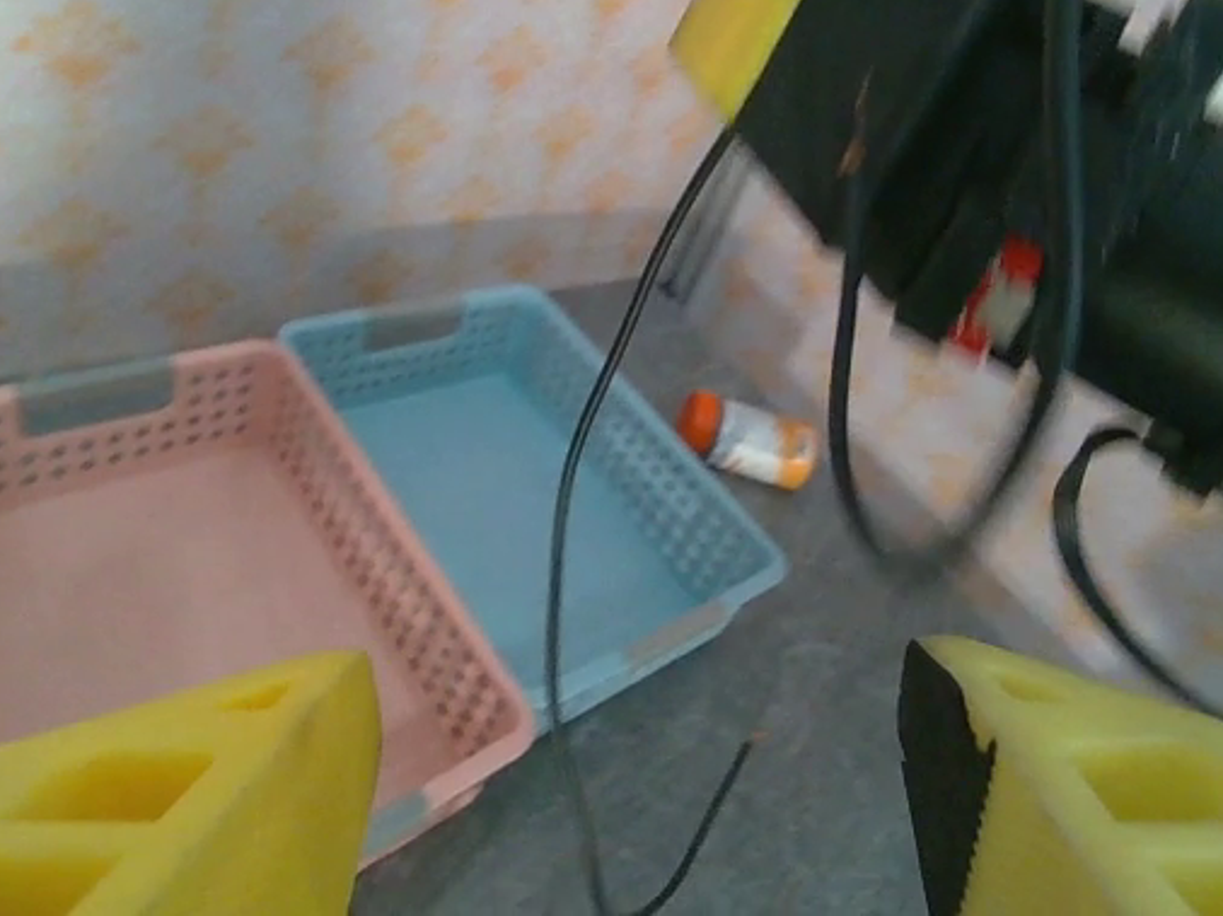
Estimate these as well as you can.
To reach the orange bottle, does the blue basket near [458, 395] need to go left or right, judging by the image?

Right.

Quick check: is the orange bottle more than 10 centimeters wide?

Nope.

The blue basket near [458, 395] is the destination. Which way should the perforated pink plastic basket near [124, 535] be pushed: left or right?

Right.

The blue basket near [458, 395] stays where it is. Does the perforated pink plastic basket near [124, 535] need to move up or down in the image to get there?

Up.

